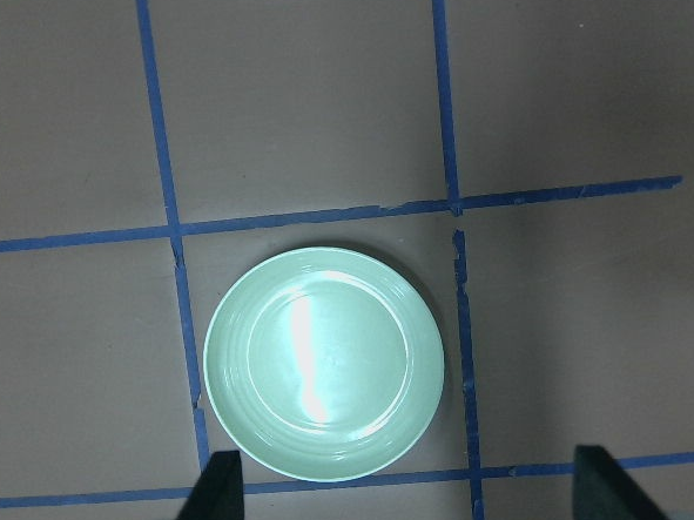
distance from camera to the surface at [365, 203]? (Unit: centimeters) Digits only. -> 46.3
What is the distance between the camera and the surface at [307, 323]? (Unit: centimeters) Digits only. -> 47.6
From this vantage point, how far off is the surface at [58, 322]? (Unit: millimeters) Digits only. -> 495
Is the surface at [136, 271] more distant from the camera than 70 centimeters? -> No
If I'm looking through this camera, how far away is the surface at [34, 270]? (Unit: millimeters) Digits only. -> 490
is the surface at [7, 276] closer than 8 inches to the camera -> No
